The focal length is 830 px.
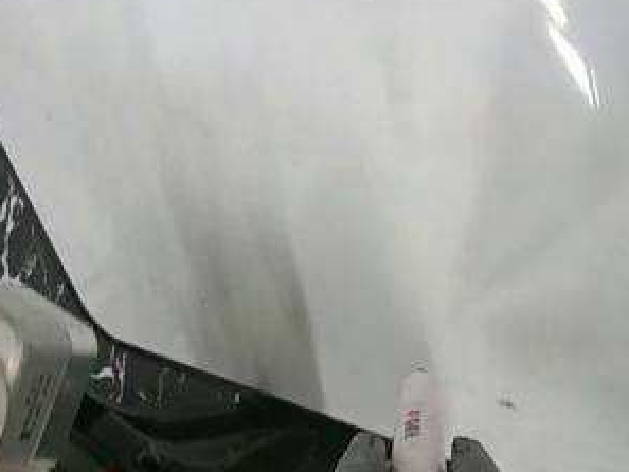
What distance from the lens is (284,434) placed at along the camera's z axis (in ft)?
1.107

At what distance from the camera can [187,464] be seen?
288 millimetres

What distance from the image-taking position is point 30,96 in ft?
1.171

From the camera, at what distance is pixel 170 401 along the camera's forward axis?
0.437 metres

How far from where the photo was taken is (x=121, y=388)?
0.468 meters

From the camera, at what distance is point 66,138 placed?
0.356m

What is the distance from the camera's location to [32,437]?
0.731ft

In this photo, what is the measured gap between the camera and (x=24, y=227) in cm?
55.6
